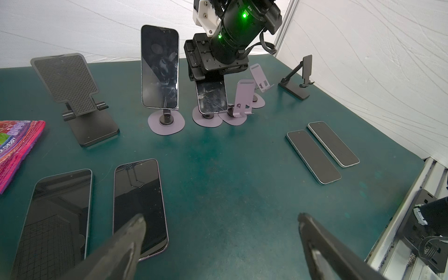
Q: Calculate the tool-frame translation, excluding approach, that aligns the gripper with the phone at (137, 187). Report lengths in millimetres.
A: 141 mm to the left and 110 mm down
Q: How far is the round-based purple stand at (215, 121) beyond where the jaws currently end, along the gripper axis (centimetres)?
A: 32.8 cm
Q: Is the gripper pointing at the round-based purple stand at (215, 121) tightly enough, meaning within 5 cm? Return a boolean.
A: false
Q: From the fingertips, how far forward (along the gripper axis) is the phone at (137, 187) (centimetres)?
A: 14.6 cm
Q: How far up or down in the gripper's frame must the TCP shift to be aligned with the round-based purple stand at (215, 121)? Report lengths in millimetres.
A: 72 mm down
